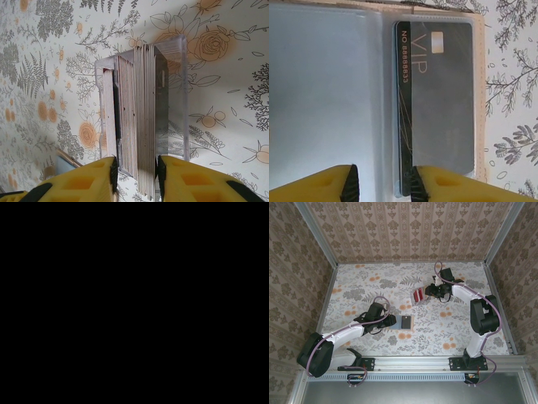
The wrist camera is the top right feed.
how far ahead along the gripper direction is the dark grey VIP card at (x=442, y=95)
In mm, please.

Around 74 millimetres to go.

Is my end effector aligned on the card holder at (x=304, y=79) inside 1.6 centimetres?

no

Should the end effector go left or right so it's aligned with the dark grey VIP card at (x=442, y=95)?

Right!

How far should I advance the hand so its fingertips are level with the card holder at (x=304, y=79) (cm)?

Roughly 4.0 centimetres ahead of the tips.

